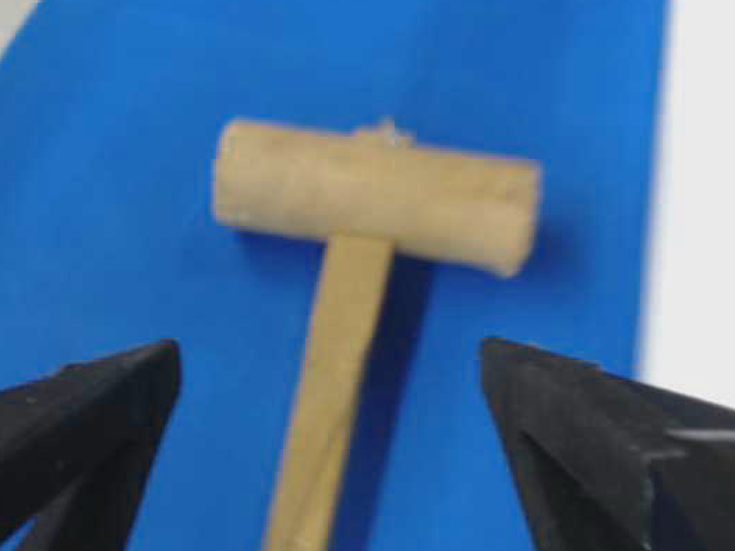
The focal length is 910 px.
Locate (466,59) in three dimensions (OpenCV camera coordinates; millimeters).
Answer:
(41, -89, 376)

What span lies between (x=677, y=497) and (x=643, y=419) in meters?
0.018

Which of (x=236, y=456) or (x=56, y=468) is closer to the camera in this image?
(x=56, y=468)

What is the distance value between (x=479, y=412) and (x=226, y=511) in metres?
0.086

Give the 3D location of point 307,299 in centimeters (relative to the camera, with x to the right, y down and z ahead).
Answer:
(-2.0, 0.8, 30.8)

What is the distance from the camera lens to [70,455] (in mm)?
108

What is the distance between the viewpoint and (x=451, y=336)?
12.15 inches

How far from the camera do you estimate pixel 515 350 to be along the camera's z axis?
0.149 metres

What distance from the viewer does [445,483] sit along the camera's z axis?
0.920ft

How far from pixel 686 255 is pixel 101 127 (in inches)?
8.90

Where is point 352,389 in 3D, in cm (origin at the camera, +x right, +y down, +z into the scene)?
(-0.5, 3.4, 27.1)

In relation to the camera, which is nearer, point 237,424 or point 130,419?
point 130,419

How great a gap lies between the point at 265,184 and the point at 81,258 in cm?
7.7

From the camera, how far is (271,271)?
1.030 feet

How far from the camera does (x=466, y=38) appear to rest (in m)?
0.382

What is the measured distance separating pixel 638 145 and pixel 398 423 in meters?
0.150

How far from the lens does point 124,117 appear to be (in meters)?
0.356

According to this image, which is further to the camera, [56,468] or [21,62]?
[21,62]

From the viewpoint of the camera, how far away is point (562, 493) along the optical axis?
5.05 inches

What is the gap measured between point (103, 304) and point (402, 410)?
0.355ft

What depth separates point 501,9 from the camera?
0.394m
